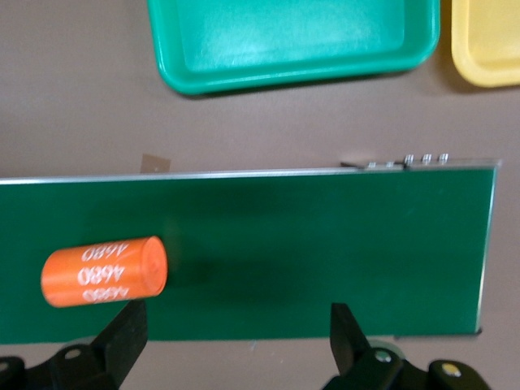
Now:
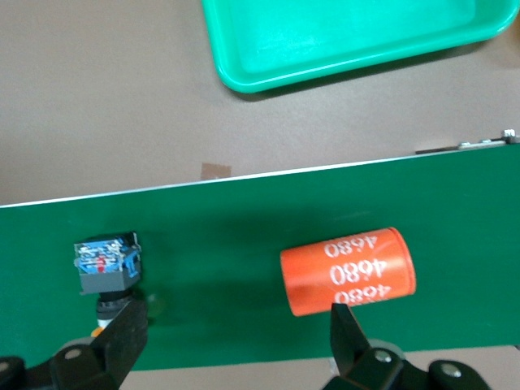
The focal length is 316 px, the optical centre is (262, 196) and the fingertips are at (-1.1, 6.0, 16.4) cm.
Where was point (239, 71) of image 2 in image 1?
[181, 71]
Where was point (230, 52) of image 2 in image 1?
[173, 51]
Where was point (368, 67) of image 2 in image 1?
[303, 81]
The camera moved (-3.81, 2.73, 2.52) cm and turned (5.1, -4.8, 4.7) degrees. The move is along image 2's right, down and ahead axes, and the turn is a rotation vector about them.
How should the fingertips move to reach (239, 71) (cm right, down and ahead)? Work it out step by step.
Match in image 1: (181, 71)
Lens distortion: small
Corrected for the turn = (181, 71) rotated by (-5.1, 4.8, -4.7) degrees = (202, 110)
Parallax in y = 110 − 71 = 39 px
Pixels from centre = 110 − 196 = -86 px
Depth = (focal length × move down − pixels from centre × move ahead) / parallax = (316 × 2.73 − (-86) × 2.52) / 39 = (862.68 − (-216.72)) / 39 = 1079.4 / 39 = 27.7 cm
Right of the camera = (x − centre x) × depth / focal length = (239 − 262) × 27.7 / 316 = -2.0 cm
Down from the camera = (y − centre y) × depth / focal length = (71 − 196) × 27.7 / 316 = -11.0 cm
Offset = (right, down, depth) − fingertips = (-2.0, -11.0, 27.7) − (-1.1, 6.0, 16.4) = (-0.9, -17.0, 11.3) cm
Would the fingertips close on that exact spot? no
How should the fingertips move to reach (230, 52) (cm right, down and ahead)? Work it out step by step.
Match in image 1: (173, 51)
Lens distortion: small
Corrected for the turn = (173, 51) rotated by (-5.1, 4.8, -4.7) degrees = (194, 93)
Parallax in y = 93 − 52 = 41 px
Pixels from centre = 93 − 196 = -103 px
Depth = (focal length × move down − pixels from centre × move ahead) / parallax = (316 × 2.73 − (-103) × 2.52) / 41 = (862.68 − (-259.56)) / 41 = 1122.24 / 41 = 27.4 cm
Right of the camera ≈ -2.8 cm
Down from the camera ≈ -12.6 cm
Offset = (right, down, depth) − fingertips = (-2.8, -12.6, 27.4) − (-1.1, 6.0, 16.4) = (-1.7, -18.6, 11.0) cm
Would the fingertips close on that exact spot? no
